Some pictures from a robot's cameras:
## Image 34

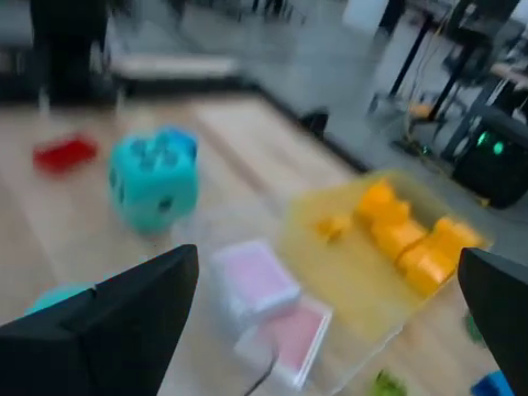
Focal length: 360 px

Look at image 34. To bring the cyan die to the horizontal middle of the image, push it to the right.
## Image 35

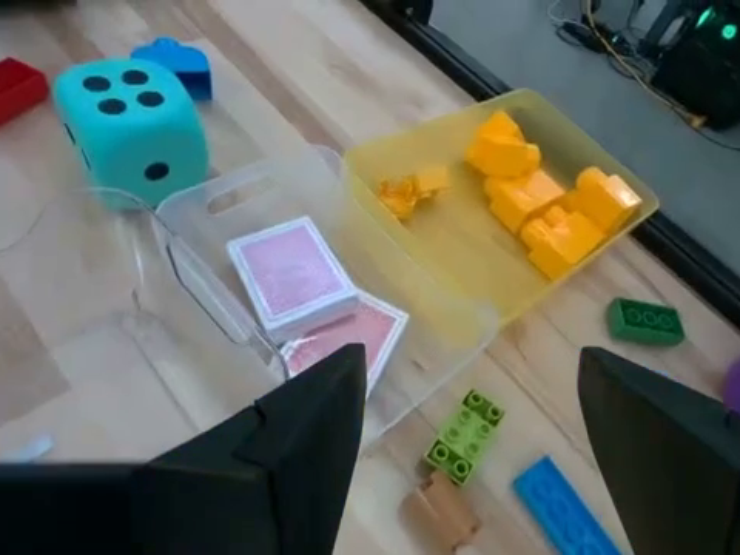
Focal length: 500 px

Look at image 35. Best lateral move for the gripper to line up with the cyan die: left.
